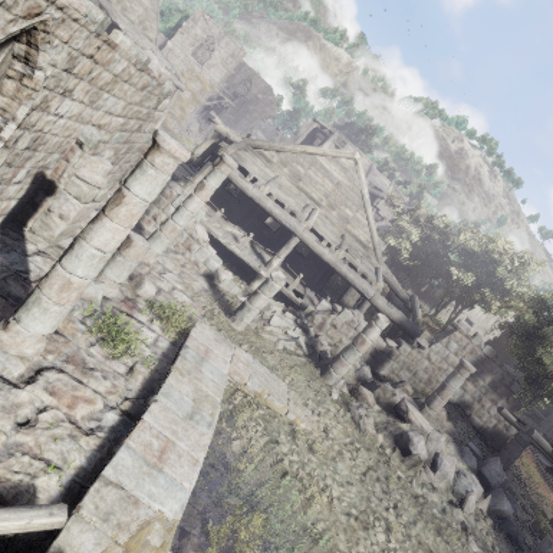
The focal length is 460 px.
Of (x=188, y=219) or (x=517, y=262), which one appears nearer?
(x=188, y=219)

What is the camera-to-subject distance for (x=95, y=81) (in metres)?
9.30

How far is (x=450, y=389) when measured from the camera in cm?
1522

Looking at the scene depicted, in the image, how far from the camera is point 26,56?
289 inches

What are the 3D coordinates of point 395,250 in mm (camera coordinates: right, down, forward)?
(8653, -1914, 32044)

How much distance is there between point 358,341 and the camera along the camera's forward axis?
14.8m

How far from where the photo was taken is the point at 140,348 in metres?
10.3

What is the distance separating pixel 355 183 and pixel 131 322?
43.1ft

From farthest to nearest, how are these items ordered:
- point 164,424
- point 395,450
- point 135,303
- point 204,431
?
point 395,450
point 135,303
point 204,431
point 164,424

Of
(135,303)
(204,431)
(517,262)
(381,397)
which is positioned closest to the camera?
(204,431)

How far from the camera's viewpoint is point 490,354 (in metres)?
17.7

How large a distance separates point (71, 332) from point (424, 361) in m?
13.2

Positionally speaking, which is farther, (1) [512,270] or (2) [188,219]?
(1) [512,270]

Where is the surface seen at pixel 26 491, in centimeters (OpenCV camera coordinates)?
(-282, 245, 607)

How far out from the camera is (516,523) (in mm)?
14702

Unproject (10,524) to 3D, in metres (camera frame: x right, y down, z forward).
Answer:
(-2.52, 2.38, 5.15)

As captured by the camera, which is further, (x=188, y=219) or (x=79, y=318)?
(x=188, y=219)

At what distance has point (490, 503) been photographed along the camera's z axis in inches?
541

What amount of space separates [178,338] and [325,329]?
23.1ft

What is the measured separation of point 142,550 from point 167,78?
33.8 ft

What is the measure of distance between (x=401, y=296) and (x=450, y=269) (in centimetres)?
975

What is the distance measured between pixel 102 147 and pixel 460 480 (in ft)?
42.9

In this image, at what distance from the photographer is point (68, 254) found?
24.2 feet
